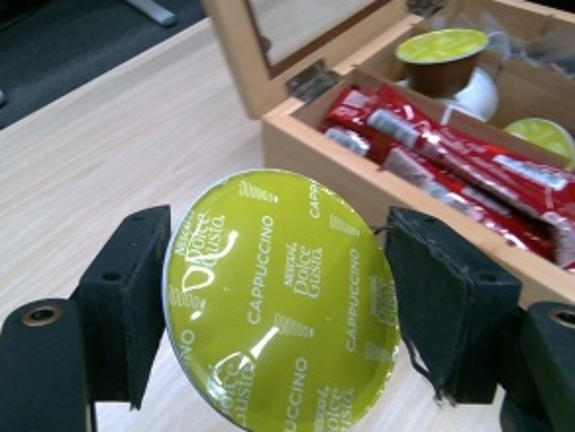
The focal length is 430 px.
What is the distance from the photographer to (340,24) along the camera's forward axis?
302 mm

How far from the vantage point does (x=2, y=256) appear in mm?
290

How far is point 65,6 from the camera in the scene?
1.961 meters

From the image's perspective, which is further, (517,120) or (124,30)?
(124,30)

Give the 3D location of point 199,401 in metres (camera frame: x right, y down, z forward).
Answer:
(-0.049, 0.103, 0.231)

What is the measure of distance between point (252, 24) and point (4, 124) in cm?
154.5

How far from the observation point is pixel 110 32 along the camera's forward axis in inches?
70.59

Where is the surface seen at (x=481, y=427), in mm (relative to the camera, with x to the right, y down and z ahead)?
(98, 107, 226)

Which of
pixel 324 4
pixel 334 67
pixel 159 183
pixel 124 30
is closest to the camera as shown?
pixel 334 67

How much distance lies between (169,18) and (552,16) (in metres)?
1.761

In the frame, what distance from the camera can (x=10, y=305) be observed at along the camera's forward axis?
0.871 feet

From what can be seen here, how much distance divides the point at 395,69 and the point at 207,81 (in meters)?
0.188

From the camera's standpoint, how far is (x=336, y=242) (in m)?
0.099

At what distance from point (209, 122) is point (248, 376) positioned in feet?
1.066

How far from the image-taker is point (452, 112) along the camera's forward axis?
0.876 ft

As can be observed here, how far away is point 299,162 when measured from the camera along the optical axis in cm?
26.5

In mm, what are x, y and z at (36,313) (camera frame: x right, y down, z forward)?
(-40, 16, 64)

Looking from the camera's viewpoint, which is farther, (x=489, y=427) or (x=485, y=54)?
(x=485, y=54)

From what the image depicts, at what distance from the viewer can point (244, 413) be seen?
79 mm

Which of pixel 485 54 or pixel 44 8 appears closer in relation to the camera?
pixel 485 54

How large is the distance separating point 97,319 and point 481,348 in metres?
0.067

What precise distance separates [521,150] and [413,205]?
78 mm

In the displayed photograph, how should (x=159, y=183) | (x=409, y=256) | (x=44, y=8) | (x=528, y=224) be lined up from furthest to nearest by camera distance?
(x=44, y=8)
(x=159, y=183)
(x=528, y=224)
(x=409, y=256)
